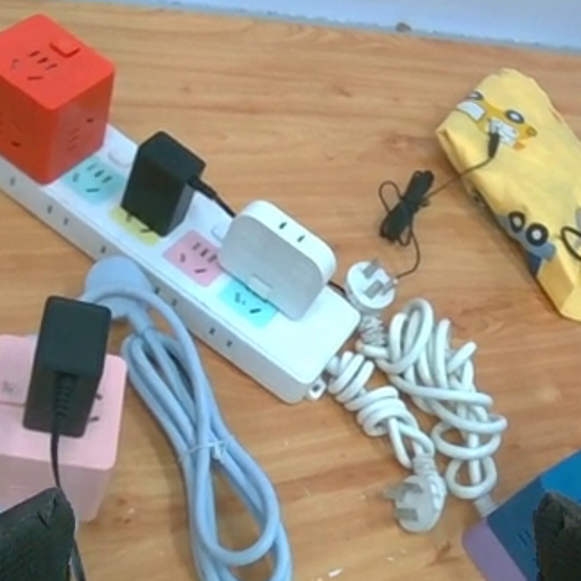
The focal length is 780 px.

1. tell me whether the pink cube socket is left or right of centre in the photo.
Left
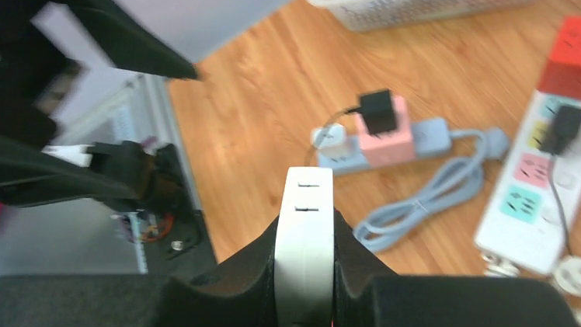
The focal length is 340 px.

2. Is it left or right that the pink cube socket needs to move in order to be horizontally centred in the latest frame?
Left
